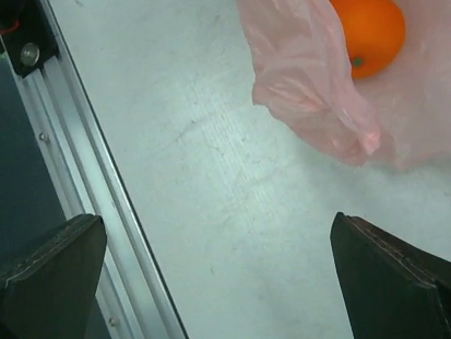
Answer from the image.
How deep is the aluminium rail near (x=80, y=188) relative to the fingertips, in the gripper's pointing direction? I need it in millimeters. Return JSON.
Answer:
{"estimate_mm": 233}
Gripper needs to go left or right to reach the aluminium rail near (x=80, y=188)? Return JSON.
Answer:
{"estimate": "left"}
